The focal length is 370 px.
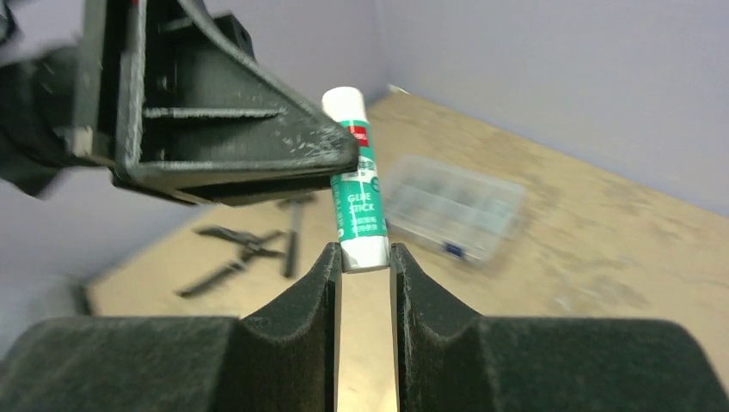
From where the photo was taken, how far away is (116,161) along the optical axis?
13.6cm

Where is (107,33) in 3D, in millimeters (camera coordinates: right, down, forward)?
(-103, -69, 144)

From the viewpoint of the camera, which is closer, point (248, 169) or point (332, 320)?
point (332, 320)

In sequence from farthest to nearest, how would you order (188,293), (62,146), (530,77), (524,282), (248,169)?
(530,77), (188,293), (524,282), (62,146), (248,169)

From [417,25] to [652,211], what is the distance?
50.6 cm

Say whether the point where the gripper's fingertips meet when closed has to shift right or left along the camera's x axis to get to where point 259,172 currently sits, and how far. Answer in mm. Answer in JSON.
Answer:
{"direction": "left", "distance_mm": 41}

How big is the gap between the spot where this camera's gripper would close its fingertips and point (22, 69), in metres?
0.18

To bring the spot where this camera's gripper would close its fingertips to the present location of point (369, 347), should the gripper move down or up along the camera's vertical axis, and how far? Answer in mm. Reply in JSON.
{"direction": "down", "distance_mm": 137}

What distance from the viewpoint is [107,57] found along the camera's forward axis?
0.14m

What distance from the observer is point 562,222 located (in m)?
0.52

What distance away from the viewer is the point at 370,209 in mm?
144

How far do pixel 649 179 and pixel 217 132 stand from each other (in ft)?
1.96

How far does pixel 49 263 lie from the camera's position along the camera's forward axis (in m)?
0.59

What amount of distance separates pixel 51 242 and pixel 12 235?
4.6cm

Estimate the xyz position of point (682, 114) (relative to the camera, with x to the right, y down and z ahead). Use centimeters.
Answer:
(38.3, -11.9, 45.4)

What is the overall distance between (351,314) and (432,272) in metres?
0.12

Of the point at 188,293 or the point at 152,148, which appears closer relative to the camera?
the point at 152,148

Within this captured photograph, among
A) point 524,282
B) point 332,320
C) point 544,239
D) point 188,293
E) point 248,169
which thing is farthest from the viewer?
point 188,293

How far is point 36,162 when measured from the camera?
7.08 inches

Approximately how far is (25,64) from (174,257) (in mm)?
498

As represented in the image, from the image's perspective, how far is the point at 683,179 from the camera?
494mm

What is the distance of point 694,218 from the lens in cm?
48.3

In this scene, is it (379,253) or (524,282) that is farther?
(524,282)

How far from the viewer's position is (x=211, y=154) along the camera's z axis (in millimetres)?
147

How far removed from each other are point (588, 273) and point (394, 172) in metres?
0.30

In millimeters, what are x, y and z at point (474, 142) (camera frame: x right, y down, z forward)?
(186, -125, 671)

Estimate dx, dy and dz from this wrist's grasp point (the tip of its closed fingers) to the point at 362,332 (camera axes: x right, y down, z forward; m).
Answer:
(-0.009, 0.124, 0.313)
